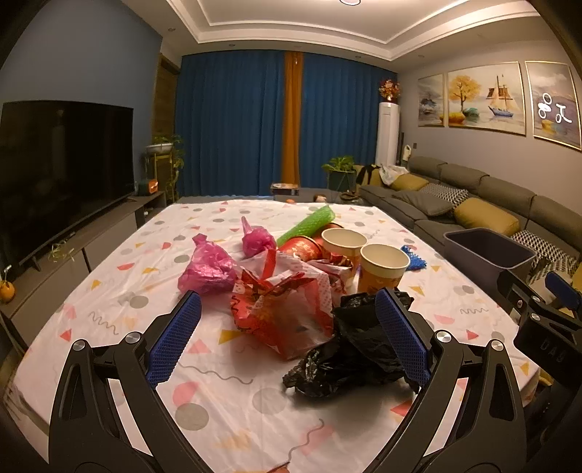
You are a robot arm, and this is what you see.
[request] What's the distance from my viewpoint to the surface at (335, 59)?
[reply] Roughly 2.751 meters
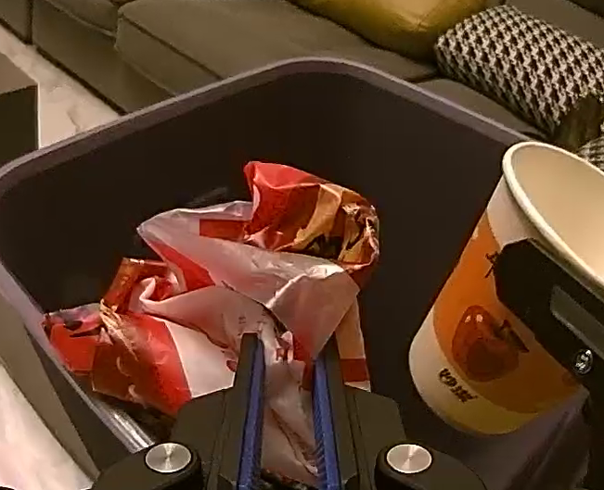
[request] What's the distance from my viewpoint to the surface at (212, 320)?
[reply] Roughly 0.121 meters
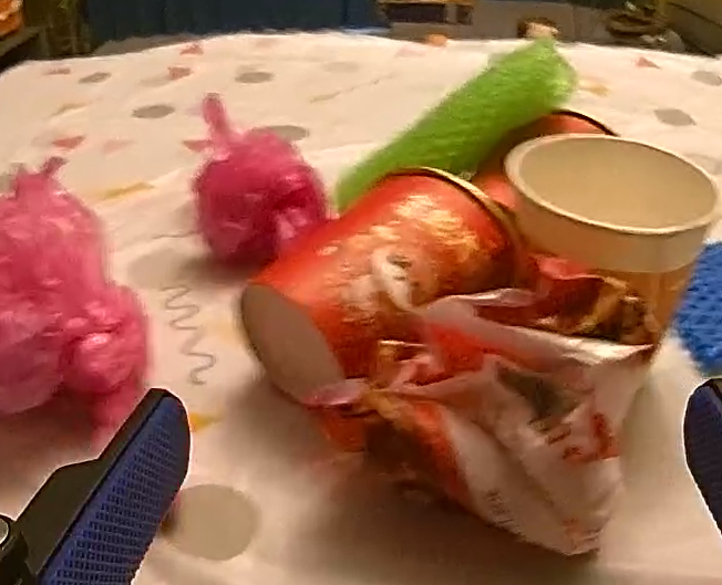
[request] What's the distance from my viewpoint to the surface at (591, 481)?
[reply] Roughly 0.154 meters
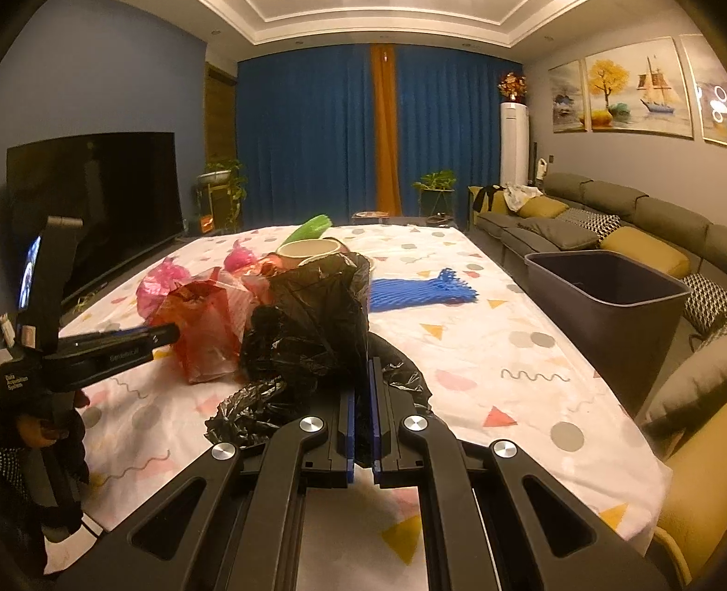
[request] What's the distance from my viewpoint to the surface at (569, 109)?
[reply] Roughly 1.873 meters
